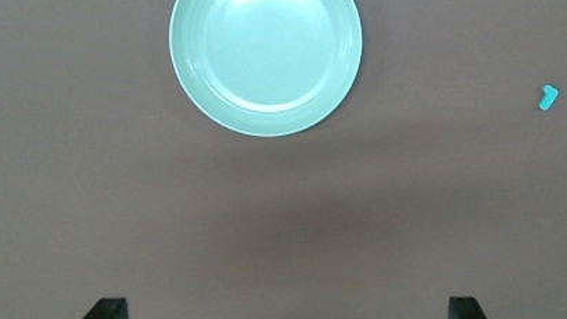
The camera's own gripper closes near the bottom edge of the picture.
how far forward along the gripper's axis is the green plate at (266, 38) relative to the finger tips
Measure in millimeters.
~414 mm
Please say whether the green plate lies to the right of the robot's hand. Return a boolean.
False
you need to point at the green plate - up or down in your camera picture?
Up
